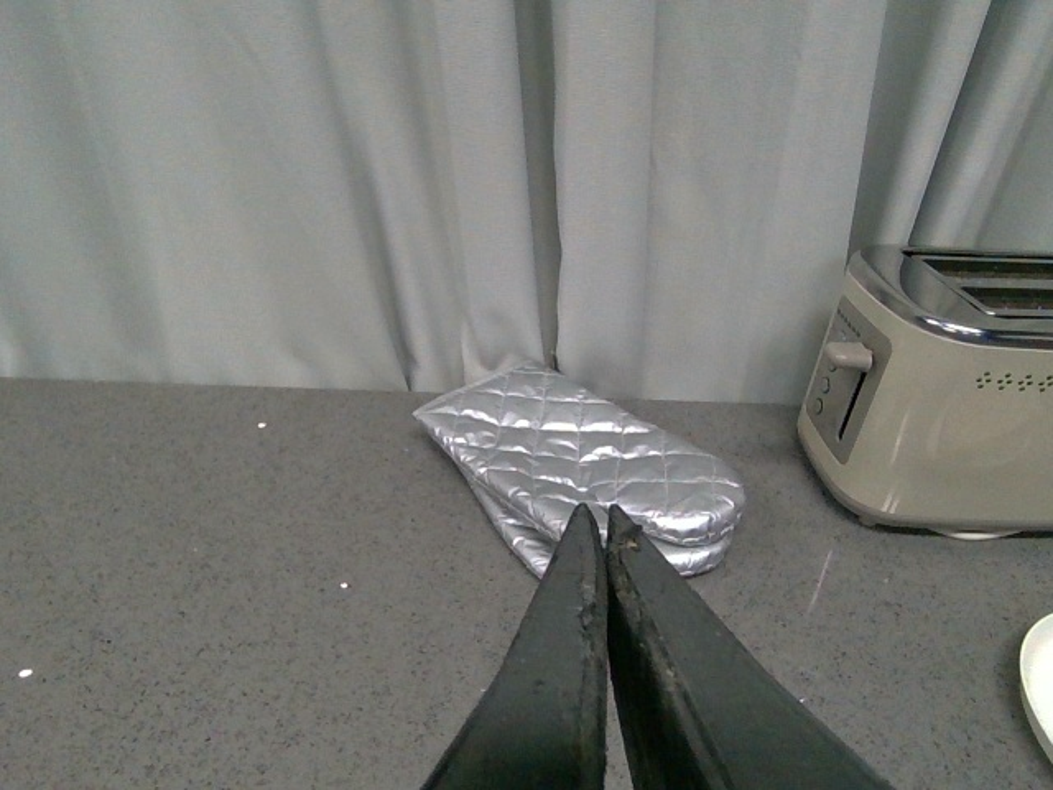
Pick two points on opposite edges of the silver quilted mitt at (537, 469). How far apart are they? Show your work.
Real size: about 28.1 cm
Edge pixels: (421, 407), (716, 564)
Apparent size = sqrt((716 - 421)^2 + (564 - 407)^2) = 334 px
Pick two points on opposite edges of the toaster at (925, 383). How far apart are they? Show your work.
Real size: about 23.3 cm
Edge pixels: (925, 249), (925, 527)
Apparent size = 527 - 249 = 278 px
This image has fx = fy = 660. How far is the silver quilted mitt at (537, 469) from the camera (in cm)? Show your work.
Depth = focal length * real size / apparent size = 660 * 28.1 / 334 = 55.5 cm
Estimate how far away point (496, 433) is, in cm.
56.6
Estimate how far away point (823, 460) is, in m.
0.549
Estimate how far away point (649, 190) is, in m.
0.549
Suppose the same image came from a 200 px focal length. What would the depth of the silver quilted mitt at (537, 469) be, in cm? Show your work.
Depth = focal length * real size / apparent size = 200 * 28.1 / 334 = 16.8 cm
